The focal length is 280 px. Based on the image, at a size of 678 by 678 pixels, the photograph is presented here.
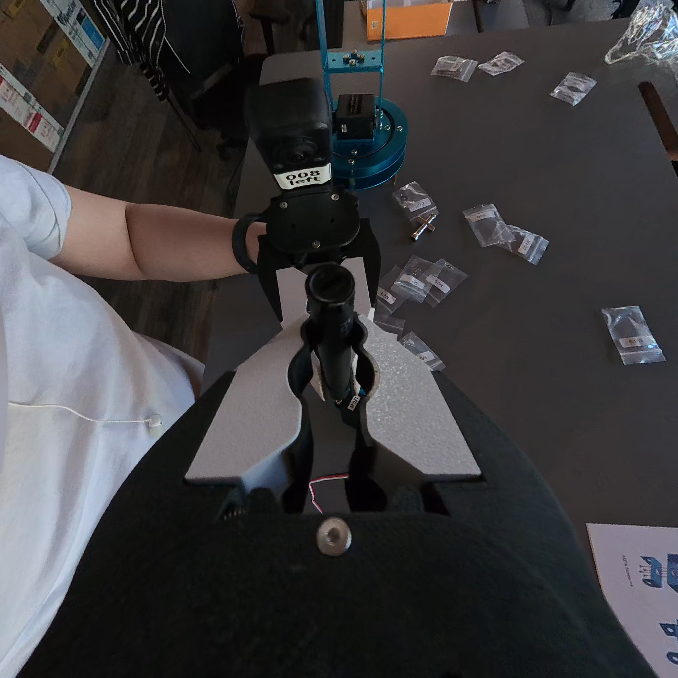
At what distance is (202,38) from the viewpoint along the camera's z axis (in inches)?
51.44

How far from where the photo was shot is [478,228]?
14.17 inches

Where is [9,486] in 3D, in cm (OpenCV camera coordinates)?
(-21.5, 9.6, 18.6)

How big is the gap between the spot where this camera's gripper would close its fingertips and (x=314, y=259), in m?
0.088

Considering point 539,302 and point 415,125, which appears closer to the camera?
point 539,302

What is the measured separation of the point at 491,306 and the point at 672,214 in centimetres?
25.4

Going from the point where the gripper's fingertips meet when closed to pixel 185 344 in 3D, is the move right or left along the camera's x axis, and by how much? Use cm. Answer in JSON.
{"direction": "left", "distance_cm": 80.7}

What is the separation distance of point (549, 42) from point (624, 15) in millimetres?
2286

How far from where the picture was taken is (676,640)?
222 millimetres

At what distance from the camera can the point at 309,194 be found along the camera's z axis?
0.221 meters

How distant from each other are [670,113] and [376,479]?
0.643 meters

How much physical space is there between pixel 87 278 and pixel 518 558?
2.085 meters

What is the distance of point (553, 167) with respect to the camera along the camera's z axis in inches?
15.00

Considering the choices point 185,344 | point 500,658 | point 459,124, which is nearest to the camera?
point 500,658

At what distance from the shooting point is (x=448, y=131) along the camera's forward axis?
0.419m

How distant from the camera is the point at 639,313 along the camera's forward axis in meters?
0.309

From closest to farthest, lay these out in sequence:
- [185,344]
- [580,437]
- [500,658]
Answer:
[500,658], [580,437], [185,344]

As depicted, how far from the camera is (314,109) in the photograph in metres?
0.142

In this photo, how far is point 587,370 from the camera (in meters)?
0.296

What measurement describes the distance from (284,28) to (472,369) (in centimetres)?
322.2

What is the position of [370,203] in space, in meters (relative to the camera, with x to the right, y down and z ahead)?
(0.044, -0.186, 0.391)

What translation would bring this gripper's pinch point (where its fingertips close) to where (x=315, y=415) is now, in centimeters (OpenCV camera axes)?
(-2.3, 9.6, 15.5)

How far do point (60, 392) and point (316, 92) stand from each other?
11.00 inches

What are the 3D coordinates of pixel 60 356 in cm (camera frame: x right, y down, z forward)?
(-22.8, 1.4, 23.3)

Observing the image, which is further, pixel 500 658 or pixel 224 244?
pixel 224 244

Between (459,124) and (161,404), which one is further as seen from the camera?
(459,124)

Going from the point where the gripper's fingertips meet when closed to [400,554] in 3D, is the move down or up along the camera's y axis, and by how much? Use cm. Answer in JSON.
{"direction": "down", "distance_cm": 5.0}
